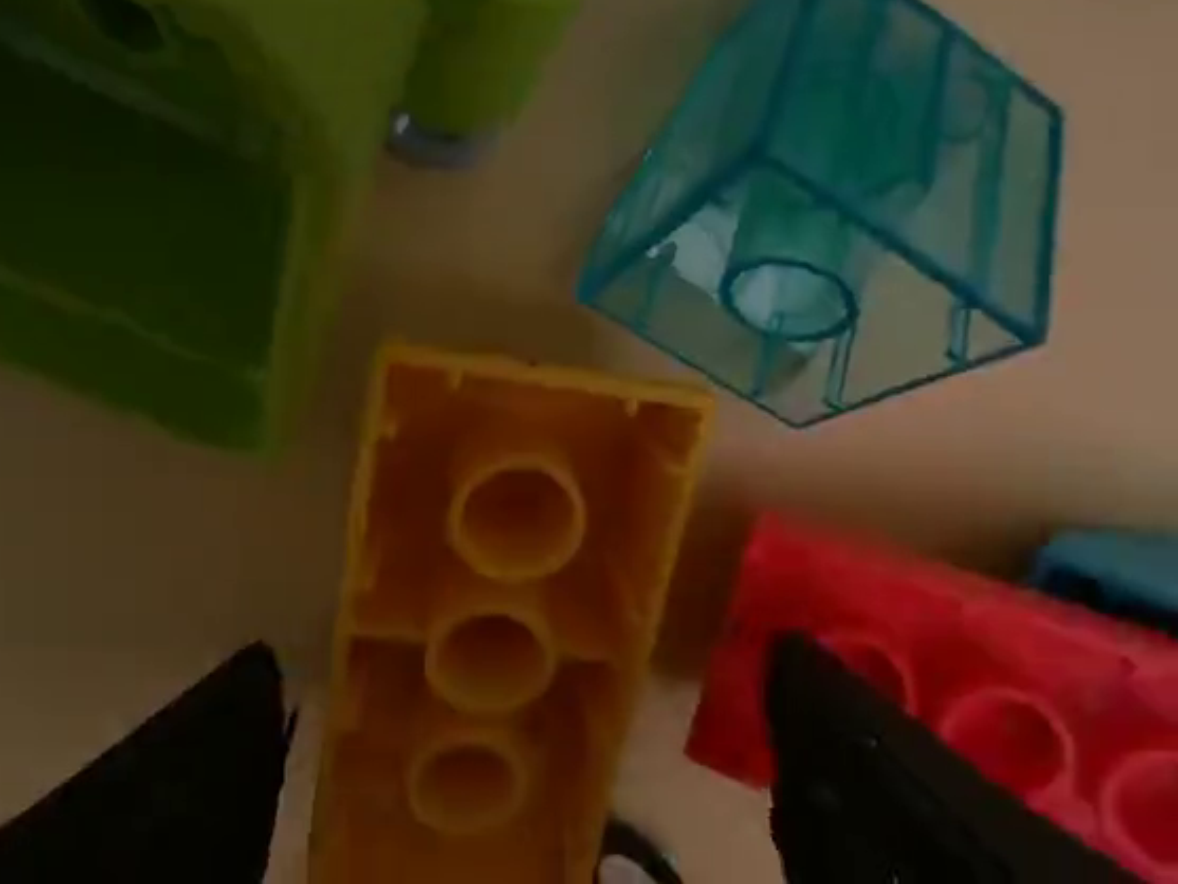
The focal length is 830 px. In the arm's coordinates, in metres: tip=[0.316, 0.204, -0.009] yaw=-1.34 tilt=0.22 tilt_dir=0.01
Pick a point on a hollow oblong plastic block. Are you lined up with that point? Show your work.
Hollow oblong plastic block: at (489, 660)
Spot straight below the gripper: (529, 684)
Offset right in the picture: about -0.005 m
Offset up in the picture: about 0.009 m
Picture right, in the arm's axes = (cos(yaw), sin(yaw)) = (cos(-1.34), sin(-1.34)) = (0.229, -0.973)
Picture up, in the arm's axes = (-sin(yaw), cos(yaw)) = (0.973, 0.229)
Move = offset right * picture right + offset up * picture up = -0.005 * (0.229, -0.973) + 0.009 * (0.973, 0.229) = (0.008, 0.007) m
New position = tip + move = (0.316, 0.204) + (0.008, 0.007) = (0.324, 0.211) m
Distance to move = sqrt(0.008^2 + 0.007^2) = 0.011 m
Lined up (within 0.02 m)? 0.011 < 0.02, so yes
